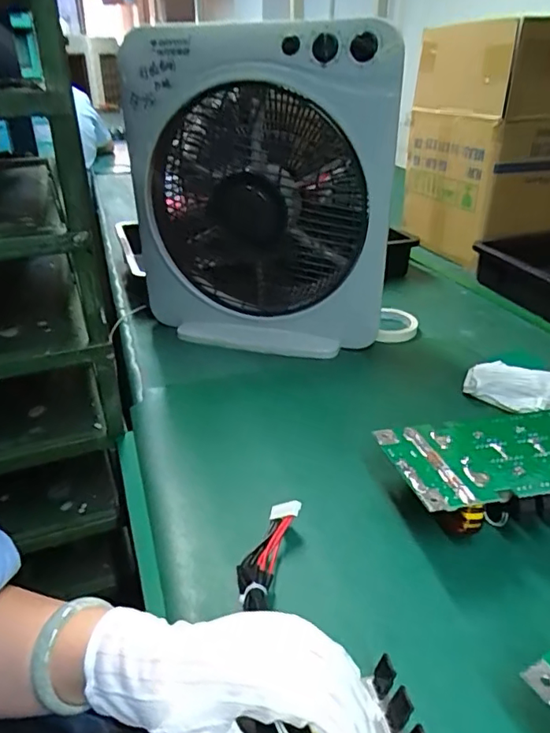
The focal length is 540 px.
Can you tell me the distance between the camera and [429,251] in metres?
1.13

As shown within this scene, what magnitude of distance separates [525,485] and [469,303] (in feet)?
1.76

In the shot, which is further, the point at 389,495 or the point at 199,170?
the point at 199,170

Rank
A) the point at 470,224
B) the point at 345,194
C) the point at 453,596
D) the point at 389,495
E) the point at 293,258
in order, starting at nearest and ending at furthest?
the point at 453,596, the point at 389,495, the point at 345,194, the point at 293,258, the point at 470,224

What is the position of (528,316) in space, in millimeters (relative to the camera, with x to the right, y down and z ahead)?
(419, -83, 889)

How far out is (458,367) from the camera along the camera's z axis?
2.503 feet

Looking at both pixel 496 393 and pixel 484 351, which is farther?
pixel 484 351

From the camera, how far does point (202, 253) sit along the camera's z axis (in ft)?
2.63

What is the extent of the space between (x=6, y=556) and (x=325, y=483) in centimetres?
30.0

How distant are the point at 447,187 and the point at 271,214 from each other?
0.48 m

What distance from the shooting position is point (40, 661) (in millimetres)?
343

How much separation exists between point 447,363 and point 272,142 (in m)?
0.39

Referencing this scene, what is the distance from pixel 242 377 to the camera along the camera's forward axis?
748 mm

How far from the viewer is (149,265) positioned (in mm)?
839

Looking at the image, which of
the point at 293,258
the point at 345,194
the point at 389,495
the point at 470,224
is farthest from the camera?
the point at 470,224

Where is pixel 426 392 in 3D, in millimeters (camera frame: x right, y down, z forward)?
(201, 34, 714)

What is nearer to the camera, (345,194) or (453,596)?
(453,596)

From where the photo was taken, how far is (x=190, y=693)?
0.969ft

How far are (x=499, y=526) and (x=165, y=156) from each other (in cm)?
62.7

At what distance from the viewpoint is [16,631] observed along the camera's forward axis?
362 mm

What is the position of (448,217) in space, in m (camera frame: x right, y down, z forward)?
(0.344, -0.294, 1.064)

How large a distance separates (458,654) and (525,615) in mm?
68

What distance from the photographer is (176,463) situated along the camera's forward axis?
62.7 centimetres
